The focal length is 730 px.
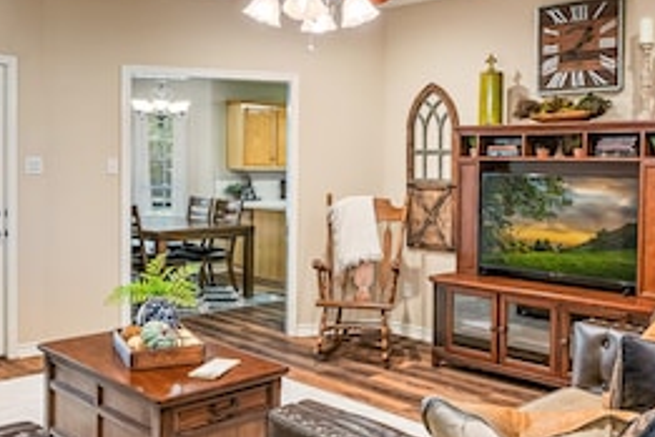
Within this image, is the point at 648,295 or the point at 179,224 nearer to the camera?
the point at 648,295

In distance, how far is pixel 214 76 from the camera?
18.1 ft

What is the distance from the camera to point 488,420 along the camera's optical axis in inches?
71.7

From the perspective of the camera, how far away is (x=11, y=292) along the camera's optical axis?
515 cm

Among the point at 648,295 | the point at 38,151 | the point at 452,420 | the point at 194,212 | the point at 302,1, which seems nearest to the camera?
the point at 452,420

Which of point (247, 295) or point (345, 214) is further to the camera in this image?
point (247, 295)

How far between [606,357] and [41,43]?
442 centimetres

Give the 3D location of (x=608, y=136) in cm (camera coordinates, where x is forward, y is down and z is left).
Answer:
(437, -51, -174)

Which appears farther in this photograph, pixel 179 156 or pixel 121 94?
pixel 179 156

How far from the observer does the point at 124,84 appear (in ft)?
17.5

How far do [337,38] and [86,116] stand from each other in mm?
2014

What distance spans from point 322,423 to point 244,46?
165 inches

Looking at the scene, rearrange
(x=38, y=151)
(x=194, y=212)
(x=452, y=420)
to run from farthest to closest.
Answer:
1. (x=194, y=212)
2. (x=38, y=151)
3. (x=452, y=420)

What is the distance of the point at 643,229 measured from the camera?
4.18 metres

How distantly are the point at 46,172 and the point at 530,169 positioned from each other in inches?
132

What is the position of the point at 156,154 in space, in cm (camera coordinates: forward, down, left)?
(922, -83, 212)

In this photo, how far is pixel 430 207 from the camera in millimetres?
5654

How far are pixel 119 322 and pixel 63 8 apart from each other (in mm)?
2289

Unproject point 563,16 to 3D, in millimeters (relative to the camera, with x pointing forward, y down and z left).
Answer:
(4720, -1356, -1583)

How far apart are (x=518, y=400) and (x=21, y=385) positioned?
2986 mm

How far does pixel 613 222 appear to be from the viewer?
4380 mm

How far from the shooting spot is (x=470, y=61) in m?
5.32

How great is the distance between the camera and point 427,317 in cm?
570
